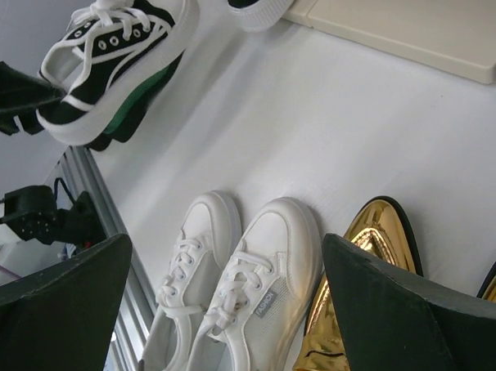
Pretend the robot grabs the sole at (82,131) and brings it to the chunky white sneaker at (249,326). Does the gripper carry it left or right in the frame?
Right.
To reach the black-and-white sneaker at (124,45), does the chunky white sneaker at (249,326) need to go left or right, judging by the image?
Left.
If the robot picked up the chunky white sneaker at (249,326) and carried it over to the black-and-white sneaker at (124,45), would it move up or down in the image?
Up.
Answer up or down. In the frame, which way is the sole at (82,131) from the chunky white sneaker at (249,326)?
Up.
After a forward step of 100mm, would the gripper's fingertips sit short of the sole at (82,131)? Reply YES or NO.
YES.
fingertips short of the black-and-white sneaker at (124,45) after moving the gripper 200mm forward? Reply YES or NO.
YES.
